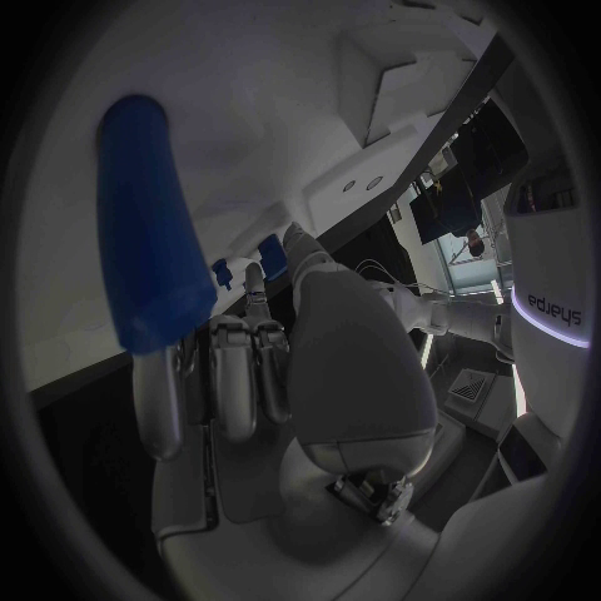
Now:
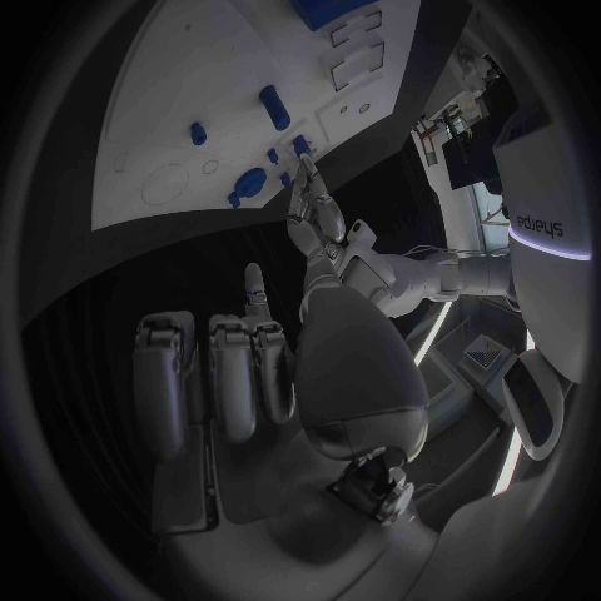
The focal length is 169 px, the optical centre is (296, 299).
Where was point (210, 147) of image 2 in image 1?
[62, 320]
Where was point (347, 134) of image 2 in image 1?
[338, 219]
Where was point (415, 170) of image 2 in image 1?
[384, 231]
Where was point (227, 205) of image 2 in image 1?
hidden
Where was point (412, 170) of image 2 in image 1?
[381, 232]
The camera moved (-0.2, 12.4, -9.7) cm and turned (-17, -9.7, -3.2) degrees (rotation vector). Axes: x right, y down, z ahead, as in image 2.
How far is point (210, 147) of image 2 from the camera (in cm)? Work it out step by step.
Same point in image 1: (62, 320)
Lens distortion: too large to triangulate
Estimated depth ≈ 14.1 cm
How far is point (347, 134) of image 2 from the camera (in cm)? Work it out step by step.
Same point in image 1: (338, 219)
Lens distortion: too large to triangulate
Estimated depth ≈ 28.1 cm
